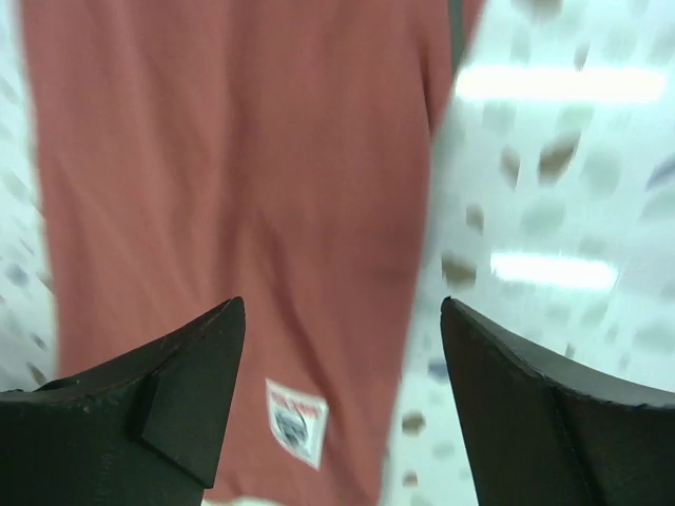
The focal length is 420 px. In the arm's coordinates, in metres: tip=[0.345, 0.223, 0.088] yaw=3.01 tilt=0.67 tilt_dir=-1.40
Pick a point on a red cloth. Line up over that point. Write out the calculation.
Red cloth: at (243, 179)
Going straight down, the gripper lands at: (376, 259)
Error right in the image ≈ -0.073 m
Error up in the image ≈ 0.042 m
Image right, in the arm's axes = (cos(yaw), sin(yaw)) = (cos(3.01), sin(3.01)) = (-0.991, 0.131)
Image up, in the arm's axes = (-sin(yaw), cos(yaw)) = (-0.131, -0.991)
Move = error right × image right + error up × image up = -0.073 × (-0.991, 0.131) + 0.042 × (-0.131, -0.991) = (0.067, -0.051) m
Goal = tip + move = (0.345, 0.223) + (0.067, -0.051) = (0.412, 0.172) m
Length of the move = √(0.067² + (-0.051)²) = 0.084 m
Lined up to begin with (within 0.02 m)? 0.084 ≥ 0.02, so no
